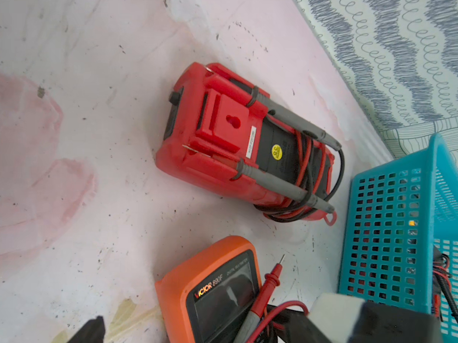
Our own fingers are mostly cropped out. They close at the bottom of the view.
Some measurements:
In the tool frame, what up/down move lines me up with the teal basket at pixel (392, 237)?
For the arm to point straight at the teal basket at pixel (392, 237), its up/down shift in gripper coordinates is 101 mm down.
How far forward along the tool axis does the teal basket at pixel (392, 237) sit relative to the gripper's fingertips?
Approx. 192 mm.
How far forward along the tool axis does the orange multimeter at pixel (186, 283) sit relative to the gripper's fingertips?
Approx. 54 mm.
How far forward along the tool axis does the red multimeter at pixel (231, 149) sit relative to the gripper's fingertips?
Approx. 115 mm.
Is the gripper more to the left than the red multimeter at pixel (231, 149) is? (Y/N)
Y.
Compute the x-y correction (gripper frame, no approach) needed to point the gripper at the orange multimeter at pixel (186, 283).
It's 8 mm left and 32 mm down in the gripper's frame.
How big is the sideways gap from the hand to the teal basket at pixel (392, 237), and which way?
That's 245 mm right.
